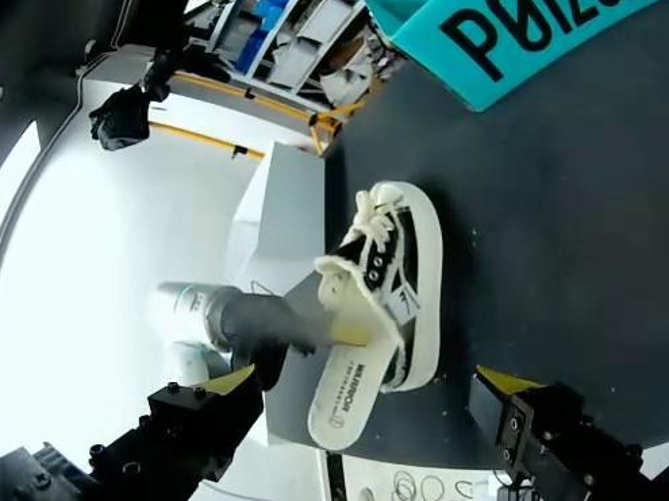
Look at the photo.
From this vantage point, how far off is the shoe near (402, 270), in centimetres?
~29.5 cm.
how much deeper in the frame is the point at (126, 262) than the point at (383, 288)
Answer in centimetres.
~108.5 cm.
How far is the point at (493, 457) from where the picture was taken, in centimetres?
~18.5 cm.
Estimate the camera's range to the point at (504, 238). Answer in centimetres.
~24.7 cm.
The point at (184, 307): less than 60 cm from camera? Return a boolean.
True
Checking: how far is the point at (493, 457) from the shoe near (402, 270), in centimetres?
~21.9 cm.
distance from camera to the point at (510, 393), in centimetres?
~6.7 cm.
